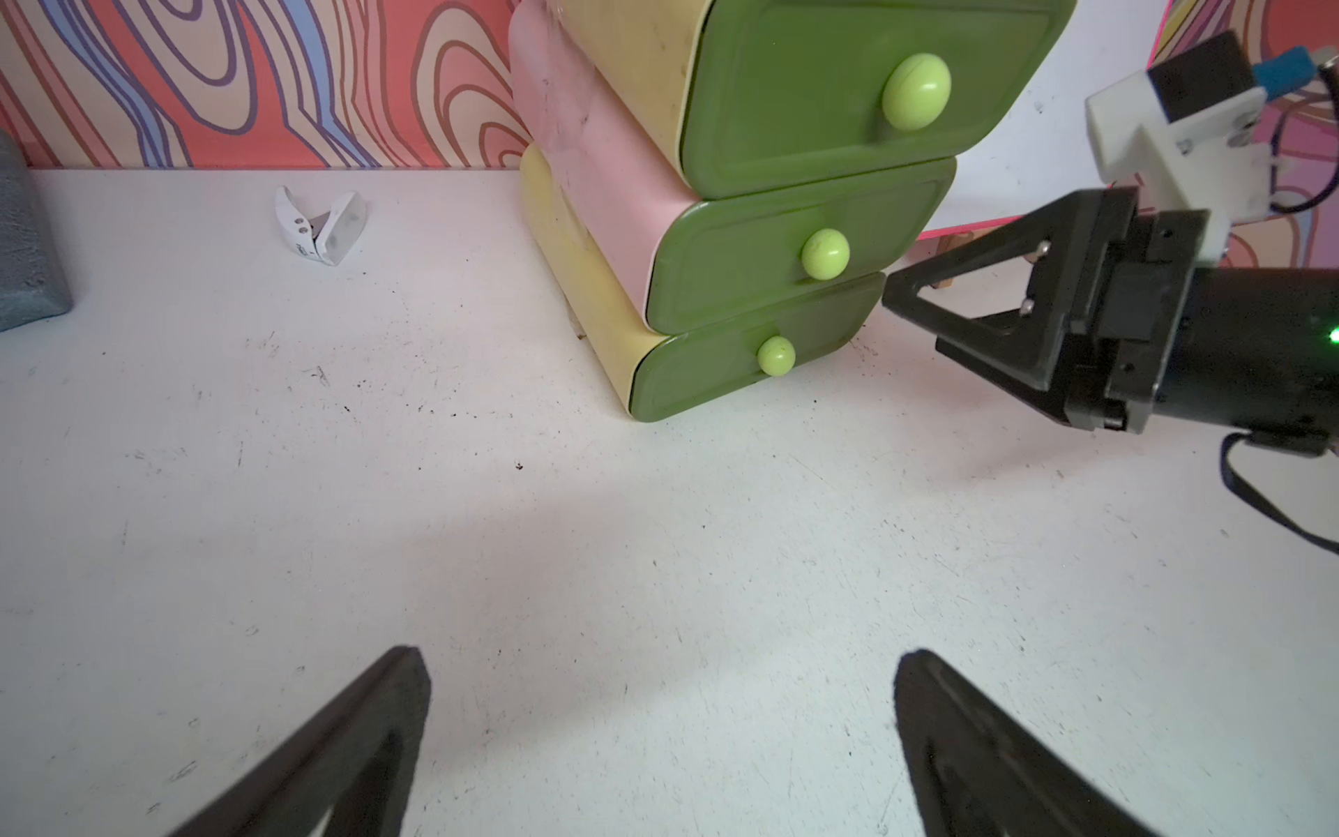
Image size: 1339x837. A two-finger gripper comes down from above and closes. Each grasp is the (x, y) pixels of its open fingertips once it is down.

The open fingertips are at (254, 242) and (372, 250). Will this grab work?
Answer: Yes

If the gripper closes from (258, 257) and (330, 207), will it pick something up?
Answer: Yes

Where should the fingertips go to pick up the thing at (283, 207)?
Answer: [[267, 221], [368, 239]]

